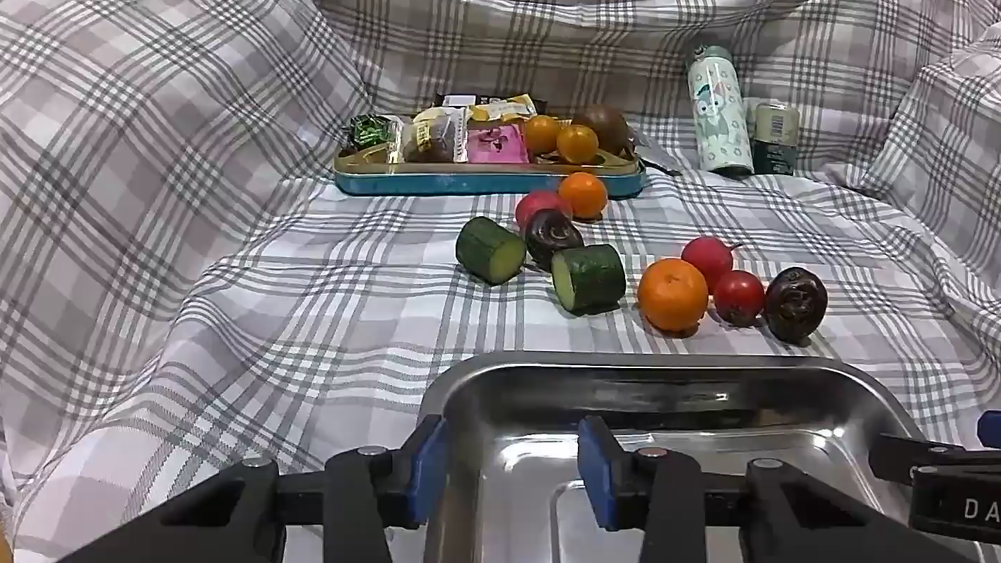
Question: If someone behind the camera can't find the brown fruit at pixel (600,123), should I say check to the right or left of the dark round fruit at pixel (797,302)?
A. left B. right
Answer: A

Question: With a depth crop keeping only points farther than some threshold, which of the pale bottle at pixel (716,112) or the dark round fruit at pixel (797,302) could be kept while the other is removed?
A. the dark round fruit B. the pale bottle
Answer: B

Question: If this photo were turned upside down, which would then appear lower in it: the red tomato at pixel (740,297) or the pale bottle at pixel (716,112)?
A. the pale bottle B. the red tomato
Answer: A

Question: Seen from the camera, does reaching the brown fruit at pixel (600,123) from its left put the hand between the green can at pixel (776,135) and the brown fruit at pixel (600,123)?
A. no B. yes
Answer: A

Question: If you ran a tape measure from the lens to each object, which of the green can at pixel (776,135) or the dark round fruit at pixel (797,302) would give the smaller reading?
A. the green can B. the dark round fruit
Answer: B

